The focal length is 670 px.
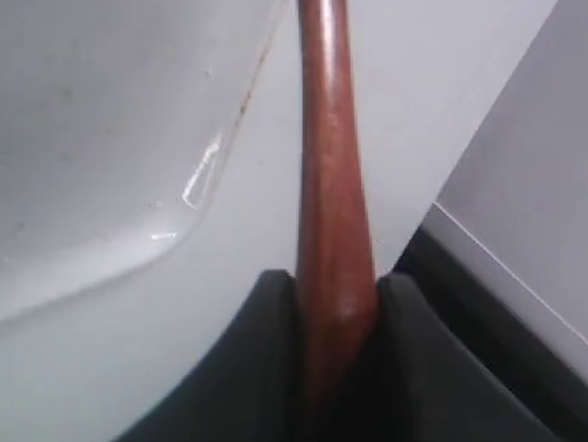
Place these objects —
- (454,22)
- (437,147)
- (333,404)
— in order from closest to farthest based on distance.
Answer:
1. (333,404)
2. (454,22)
3. (437,147)

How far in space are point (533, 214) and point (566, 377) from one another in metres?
0.202

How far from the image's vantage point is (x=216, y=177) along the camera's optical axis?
29.8 cm

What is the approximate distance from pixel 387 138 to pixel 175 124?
0.175 metres

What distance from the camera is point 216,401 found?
0.081 meters

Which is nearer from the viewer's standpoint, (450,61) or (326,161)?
(326,161)

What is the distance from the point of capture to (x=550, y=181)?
0.747 metres

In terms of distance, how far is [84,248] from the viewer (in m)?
0.266

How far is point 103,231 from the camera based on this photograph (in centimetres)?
26.7

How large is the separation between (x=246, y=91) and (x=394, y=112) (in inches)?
5.27

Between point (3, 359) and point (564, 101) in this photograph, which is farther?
point (564, 101)

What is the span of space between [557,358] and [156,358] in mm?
594

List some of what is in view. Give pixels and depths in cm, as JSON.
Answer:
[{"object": "wooden spoon", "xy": [329, 120], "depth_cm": 10.5}]

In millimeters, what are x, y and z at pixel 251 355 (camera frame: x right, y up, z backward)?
(-5, -18, -91)

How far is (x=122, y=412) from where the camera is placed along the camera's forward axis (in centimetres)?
37.7

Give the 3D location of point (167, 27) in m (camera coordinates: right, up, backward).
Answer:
(-0.042, 0.064, -0.221)

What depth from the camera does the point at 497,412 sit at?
7.6cm

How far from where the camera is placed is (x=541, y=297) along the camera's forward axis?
0.797m
